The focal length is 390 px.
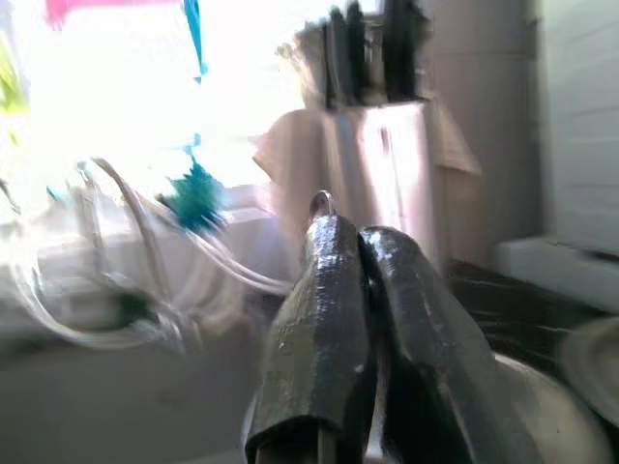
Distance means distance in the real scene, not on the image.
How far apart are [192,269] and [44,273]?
213 mm

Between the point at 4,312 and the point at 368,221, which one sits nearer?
the point at 368,221

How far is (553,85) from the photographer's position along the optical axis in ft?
1.665

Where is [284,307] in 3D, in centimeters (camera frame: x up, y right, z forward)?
(-1.4, -0.4, 6.6)

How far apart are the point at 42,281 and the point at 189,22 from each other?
430 millimetres

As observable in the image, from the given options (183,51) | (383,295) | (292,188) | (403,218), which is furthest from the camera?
(183,51)

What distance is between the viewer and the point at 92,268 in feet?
1.880

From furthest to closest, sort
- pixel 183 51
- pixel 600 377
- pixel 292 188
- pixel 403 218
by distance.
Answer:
1. pixel 183 51
2. pixel 292 188
3. pixel 403 218
4. pixel 600 377

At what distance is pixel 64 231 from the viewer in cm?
57.3

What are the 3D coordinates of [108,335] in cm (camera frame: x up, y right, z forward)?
(-15.3, -27.7, 53.5)

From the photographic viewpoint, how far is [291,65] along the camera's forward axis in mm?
480

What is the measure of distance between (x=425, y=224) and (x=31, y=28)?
0.597 meters

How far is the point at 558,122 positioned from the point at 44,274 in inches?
28.88

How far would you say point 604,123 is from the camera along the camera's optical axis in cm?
44.7

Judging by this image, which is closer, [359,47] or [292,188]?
[359,47]

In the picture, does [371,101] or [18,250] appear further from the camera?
[18,250]

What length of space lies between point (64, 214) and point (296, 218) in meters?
0.341

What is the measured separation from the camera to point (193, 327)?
17.51 inches

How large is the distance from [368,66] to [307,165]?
13.4 cm

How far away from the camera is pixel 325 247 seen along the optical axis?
7.8 centimetres

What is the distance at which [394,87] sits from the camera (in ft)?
1.305

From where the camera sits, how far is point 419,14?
15.42 inches

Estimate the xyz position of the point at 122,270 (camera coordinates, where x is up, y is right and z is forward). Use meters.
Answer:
(-0.065, -0.269, 0.558)
